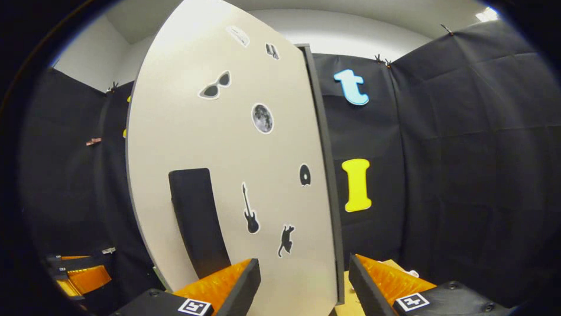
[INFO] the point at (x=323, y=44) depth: 927 mm.
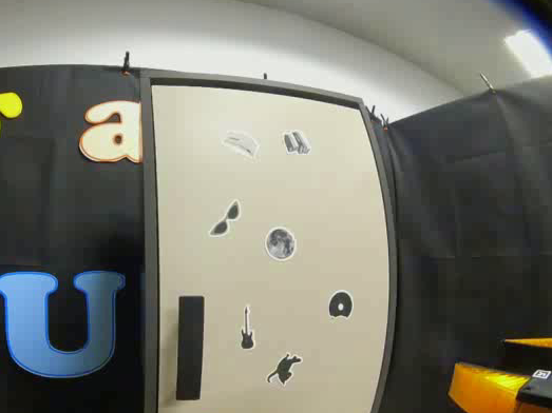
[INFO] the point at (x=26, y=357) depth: 560 mm.
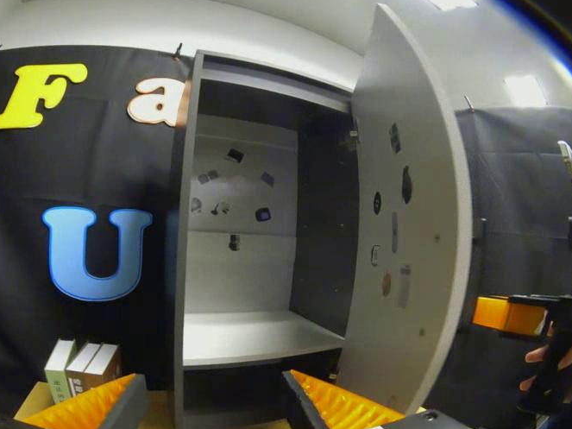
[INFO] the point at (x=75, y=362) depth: 340 mm.
